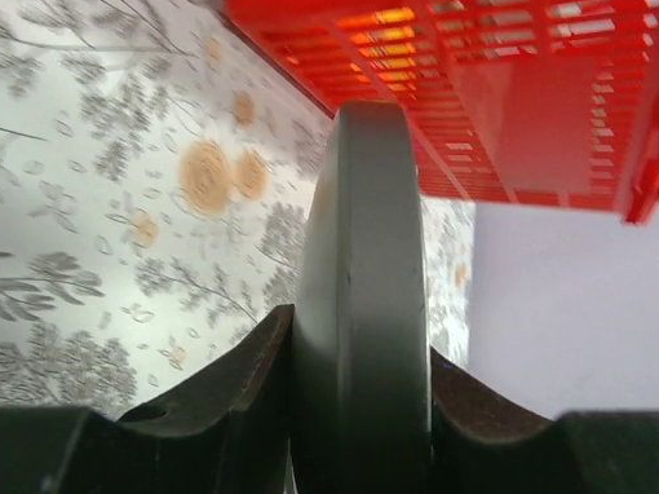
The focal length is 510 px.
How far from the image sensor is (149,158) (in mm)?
239

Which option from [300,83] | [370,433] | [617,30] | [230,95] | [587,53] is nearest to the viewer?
[370,433]

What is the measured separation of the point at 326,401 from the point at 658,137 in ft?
0.999

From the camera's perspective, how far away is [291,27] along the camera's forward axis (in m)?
0.271

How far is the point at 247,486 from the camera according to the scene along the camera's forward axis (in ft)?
0.222

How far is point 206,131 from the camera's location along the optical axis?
27.3cm

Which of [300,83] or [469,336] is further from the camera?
[469,336]

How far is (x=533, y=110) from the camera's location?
312 millimetres

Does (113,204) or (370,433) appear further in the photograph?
(113,204)

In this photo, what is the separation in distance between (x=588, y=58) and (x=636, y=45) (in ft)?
0.077

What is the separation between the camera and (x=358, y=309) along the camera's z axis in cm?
7.8

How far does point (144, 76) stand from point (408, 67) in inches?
5.62

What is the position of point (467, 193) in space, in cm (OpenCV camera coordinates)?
(14.7, -5.7, 53.7)

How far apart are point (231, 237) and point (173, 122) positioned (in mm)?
73

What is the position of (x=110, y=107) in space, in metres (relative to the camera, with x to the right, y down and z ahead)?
(-0.093, -0.059, 0.220)

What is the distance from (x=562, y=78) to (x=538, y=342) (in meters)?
0.721

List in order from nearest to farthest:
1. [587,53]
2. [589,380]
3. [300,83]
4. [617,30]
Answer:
[617,30]
[587,53]
[300,83]
[589,380]

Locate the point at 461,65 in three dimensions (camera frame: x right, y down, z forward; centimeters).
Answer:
(7.2, -9.8, 27.4)

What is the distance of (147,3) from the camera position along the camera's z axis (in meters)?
0.237

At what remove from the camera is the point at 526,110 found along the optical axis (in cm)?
31.3

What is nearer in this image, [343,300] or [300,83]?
[343,300]

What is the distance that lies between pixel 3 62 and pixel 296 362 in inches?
6.13

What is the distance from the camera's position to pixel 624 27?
0.213 metres
